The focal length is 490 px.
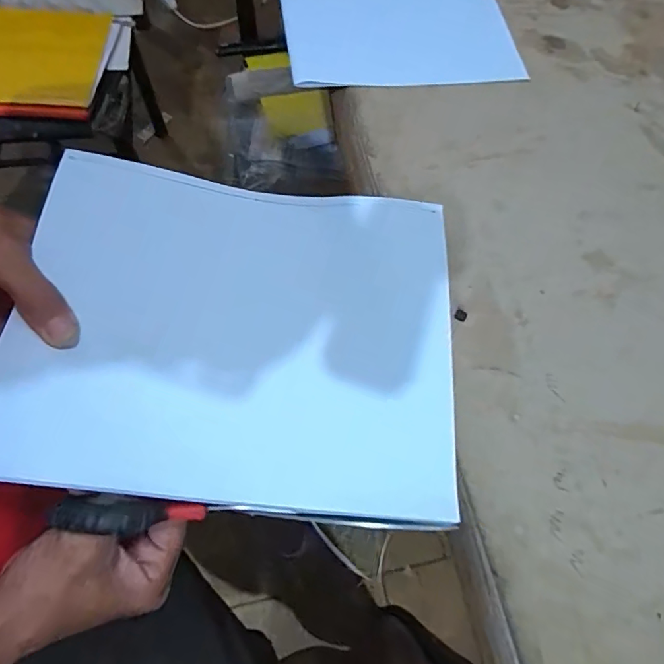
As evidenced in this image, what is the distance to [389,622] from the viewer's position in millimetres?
886

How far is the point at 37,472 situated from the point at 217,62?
133.5cm

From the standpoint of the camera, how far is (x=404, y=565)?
0.963 metres

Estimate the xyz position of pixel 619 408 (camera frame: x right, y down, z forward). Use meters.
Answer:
(0.187, 0.048, 0.343)

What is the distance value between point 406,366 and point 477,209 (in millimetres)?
144

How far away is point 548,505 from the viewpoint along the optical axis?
12.55 inches

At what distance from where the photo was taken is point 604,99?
1.418 feet

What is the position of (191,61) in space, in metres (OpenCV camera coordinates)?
(-0.400, -0.769, 1.296)

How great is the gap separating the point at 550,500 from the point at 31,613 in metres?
0.306

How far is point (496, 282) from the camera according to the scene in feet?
1.201

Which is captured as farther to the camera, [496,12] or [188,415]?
[496,12]

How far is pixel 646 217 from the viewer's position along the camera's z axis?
1.296 ft

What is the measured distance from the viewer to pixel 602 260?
380mm

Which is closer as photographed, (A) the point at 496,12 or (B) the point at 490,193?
(B) the point at 490,193

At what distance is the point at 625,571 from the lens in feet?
1.018

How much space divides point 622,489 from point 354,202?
25.1 centimetres

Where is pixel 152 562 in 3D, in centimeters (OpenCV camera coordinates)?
(-11.0, 14.0, 30.5)

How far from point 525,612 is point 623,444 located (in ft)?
0.397

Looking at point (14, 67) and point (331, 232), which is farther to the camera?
point (14, 67)

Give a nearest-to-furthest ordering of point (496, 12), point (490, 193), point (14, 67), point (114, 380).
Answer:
1. point (114, 380)
2. point (490, 193)
3. point (496, 12)
4. point (14, 67)

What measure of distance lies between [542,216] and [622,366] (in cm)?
12.2

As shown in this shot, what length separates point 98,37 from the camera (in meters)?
0.731

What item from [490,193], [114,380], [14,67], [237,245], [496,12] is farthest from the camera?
[14,67]
